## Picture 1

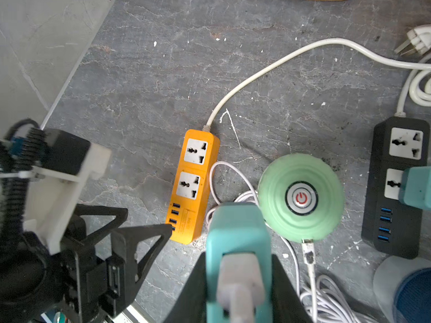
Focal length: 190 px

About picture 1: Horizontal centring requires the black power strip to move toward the left.
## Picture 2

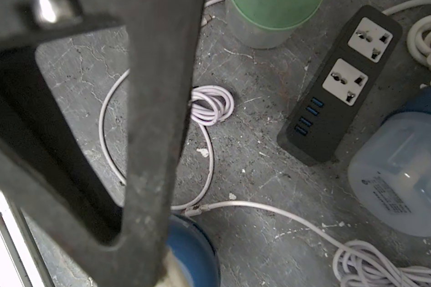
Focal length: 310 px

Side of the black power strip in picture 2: right.
